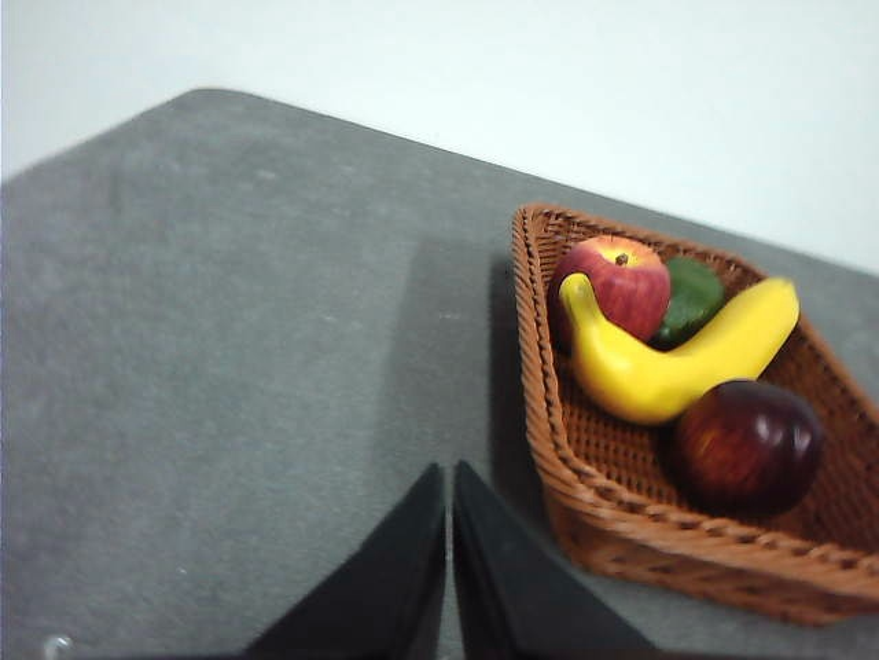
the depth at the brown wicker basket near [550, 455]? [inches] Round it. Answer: Somewhere near 9 in.
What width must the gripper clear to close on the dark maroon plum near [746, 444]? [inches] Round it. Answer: roughly 3 in
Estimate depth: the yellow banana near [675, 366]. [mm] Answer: Close to 323 mm.
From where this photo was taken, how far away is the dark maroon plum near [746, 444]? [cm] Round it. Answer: Estimated at 28 cm.
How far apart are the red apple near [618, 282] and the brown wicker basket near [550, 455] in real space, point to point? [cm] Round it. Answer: That's roughly 15 cm.
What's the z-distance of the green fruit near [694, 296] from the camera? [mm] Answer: Estimated at 394 mm.
